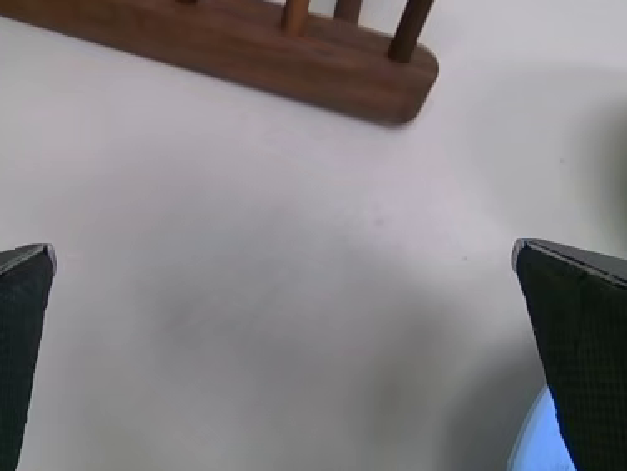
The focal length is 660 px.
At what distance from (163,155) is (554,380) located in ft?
0.49

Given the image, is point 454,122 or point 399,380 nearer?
point 399,380

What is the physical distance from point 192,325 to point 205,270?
19mm

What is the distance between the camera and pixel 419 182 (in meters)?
0.24

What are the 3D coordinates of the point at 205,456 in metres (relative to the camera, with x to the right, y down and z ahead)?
(-0.027, 0.054, 0.160)

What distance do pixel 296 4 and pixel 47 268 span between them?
0.486 ft

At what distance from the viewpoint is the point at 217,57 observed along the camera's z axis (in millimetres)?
229

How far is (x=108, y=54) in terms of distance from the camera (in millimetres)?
233

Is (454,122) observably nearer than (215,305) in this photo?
No

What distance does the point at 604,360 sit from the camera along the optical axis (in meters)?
0.08

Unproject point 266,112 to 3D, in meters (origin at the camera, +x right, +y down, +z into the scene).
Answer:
(-0.017, -0.044, 0.236)

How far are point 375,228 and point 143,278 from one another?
7.8 centimetres

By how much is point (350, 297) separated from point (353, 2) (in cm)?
12.5

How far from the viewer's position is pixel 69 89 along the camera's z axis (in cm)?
21.9

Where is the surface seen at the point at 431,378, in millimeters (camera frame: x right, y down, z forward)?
(32, 40, 190)

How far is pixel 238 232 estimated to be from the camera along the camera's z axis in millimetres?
203

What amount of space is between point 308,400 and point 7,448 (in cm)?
10.6

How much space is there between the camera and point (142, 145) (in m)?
0.21

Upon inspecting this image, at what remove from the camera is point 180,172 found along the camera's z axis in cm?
21.1

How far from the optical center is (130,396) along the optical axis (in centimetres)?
16.3

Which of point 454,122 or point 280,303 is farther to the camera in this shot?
point 454,122
